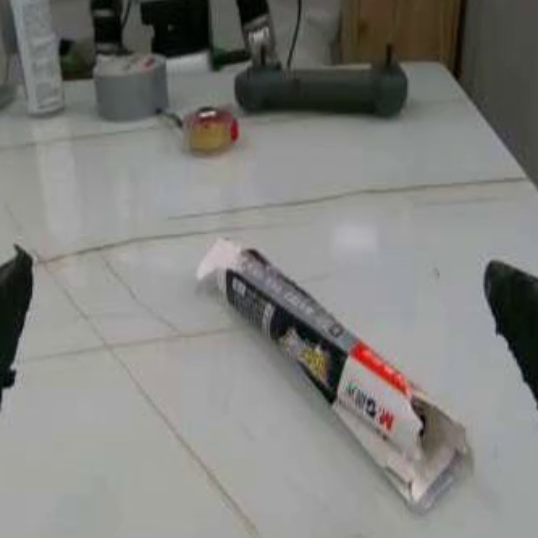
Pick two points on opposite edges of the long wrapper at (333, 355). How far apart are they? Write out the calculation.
Real size ~ 19.4 cm
Edges: (224, 239), (451, 482)
Apparent size = sqrt((451 - 224)**2 + (482 - 239)**2) = 333 px
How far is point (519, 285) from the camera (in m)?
0.107
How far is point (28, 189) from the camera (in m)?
0.569
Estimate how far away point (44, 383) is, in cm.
33.3
